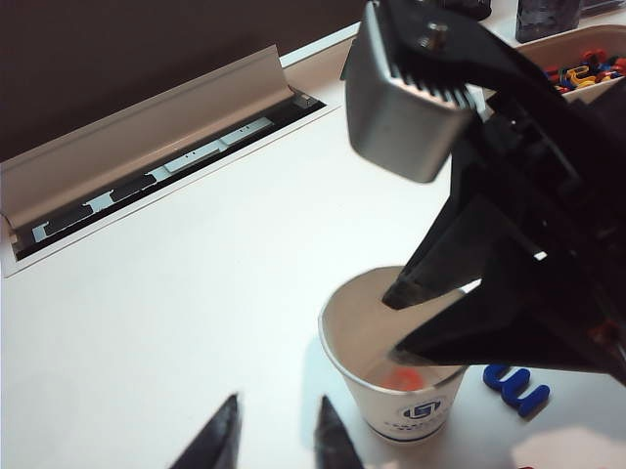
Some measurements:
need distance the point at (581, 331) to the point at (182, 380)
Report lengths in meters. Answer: It comes to 0.257 meters.
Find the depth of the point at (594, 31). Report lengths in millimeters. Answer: 471 millimeters, roughly.
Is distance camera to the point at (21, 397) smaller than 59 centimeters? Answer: yes
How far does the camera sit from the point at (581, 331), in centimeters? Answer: The camera is 12.4 centimeters from the point at (581, 331).
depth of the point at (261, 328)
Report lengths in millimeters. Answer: Its depth is about 325 millimeters.
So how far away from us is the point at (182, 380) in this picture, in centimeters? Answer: Estimated at 30.5 centimeters.
